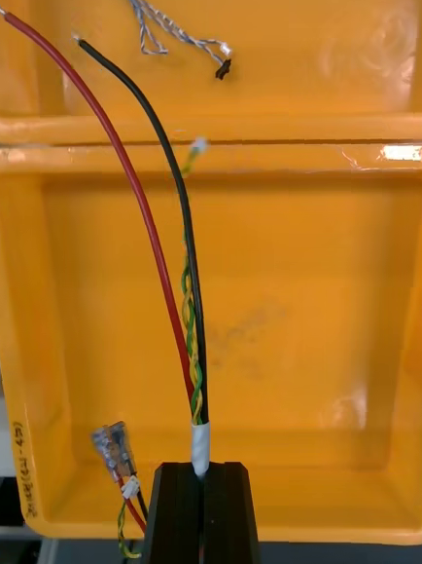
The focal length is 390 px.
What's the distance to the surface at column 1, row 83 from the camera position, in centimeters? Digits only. 23.9
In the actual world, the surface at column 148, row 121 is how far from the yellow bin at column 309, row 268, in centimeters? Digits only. 17.1
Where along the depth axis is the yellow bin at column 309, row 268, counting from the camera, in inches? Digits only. 12.6
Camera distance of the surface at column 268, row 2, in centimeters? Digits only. 26.9
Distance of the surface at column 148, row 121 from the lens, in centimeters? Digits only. 23.0
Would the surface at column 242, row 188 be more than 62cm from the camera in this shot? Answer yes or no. No
